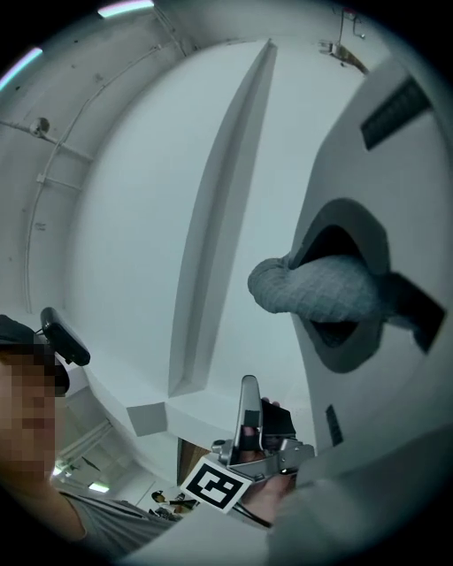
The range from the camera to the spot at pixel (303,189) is 45.1 cm.
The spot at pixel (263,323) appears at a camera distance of 54.2 cm.
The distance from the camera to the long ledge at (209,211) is 54.6 cm.
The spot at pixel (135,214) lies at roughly 50.9 cm from the camera.
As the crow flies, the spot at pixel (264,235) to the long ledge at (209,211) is 26.3 cm.
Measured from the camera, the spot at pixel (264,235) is 51.6 cm away.
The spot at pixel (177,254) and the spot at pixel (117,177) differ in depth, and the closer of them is the spot at pixel (177,254).
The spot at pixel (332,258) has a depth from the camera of 7.0 cm.
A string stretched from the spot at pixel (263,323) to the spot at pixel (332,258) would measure 51.6 cm.
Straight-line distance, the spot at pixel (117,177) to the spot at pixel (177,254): 70.7 cm.
